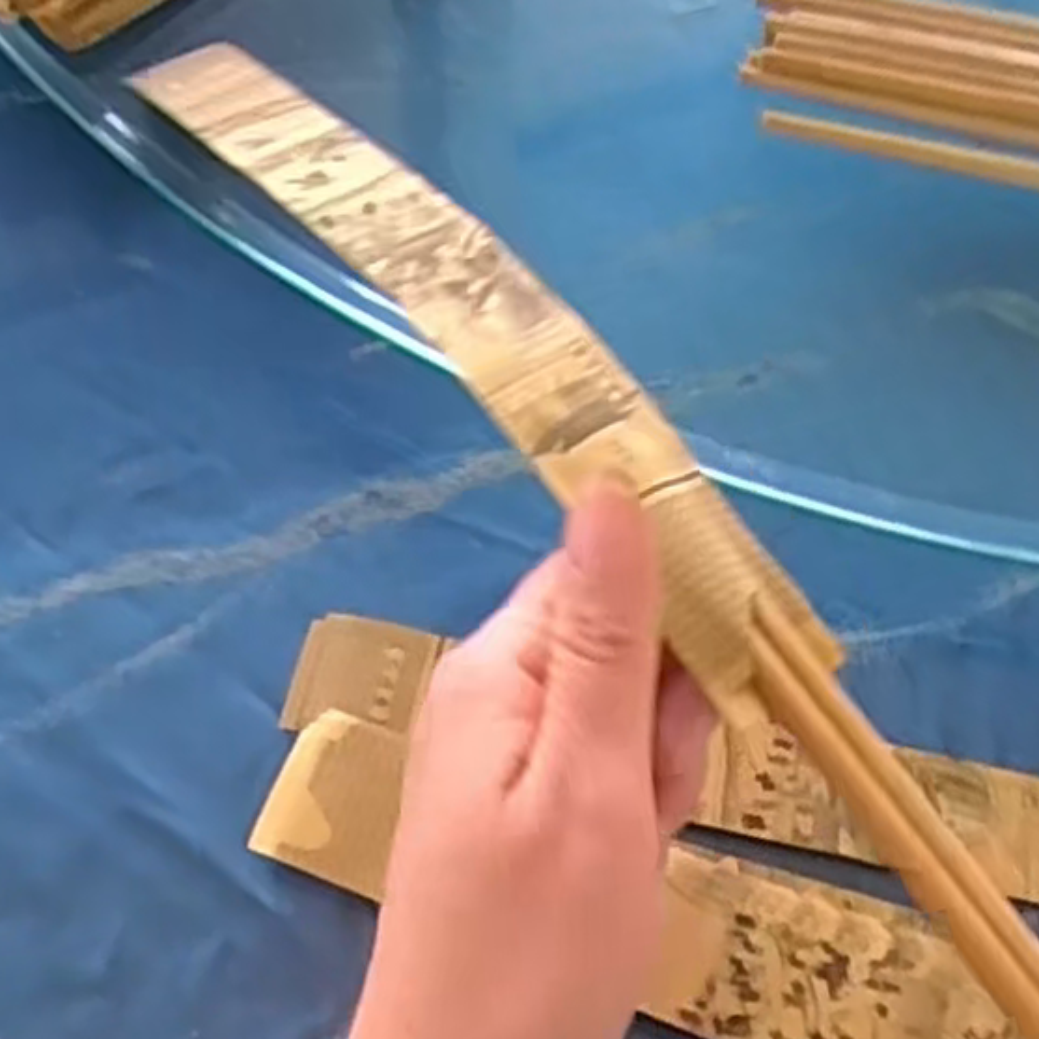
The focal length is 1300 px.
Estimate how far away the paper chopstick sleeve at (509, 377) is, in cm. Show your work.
Edge pixels: (231, 45), (828, 673)
Physical size ≈ 19.7 cm
Apparent size = √((828 - 231)² + (673 - 45)²) = 866 px
Depth = focal length · physical size / apparent size = 1300 · 19.7 / 866 = 29.6 cm
